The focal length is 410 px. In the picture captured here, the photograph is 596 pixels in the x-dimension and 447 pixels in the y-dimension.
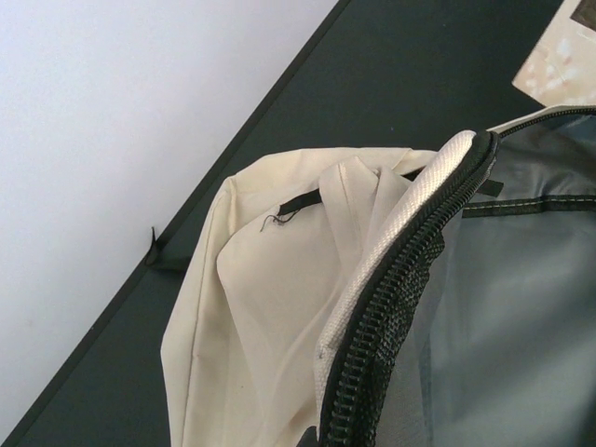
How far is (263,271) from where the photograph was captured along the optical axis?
30.4 cm

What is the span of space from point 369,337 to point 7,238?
439 millimetres

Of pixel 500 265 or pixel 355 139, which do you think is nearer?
pixel 500 265

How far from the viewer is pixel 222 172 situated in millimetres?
519

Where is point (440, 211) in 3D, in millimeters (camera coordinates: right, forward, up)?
(41, 113, 3)

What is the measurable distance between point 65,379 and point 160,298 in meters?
0.15

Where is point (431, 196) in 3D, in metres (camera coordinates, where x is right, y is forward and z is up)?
(0.039, 0.116, 0.008)

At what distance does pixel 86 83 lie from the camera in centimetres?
41.2

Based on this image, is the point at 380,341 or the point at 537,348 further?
the point at 537,348

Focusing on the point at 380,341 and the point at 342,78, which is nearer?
the point at 380,341

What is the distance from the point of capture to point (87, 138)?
43.2cm

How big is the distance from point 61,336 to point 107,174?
0.20 m

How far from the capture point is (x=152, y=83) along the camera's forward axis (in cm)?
45.5

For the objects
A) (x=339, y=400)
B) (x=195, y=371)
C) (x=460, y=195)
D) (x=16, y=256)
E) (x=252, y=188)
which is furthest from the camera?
(x=16, y=256)

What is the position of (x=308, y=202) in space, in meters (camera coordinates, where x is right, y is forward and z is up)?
(0.009, 0.301, 0.015)

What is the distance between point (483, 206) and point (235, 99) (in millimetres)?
353

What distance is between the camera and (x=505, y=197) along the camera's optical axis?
297 millimetres

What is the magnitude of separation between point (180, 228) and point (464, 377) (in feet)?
1.19

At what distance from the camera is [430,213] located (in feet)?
0.37

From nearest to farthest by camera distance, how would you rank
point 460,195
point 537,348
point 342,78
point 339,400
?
point 339,400
point 460,195
point 537,348
point 342,78

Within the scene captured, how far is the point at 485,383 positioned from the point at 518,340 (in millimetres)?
38

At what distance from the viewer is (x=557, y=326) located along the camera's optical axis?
26.7cm

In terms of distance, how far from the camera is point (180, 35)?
1.498 ft
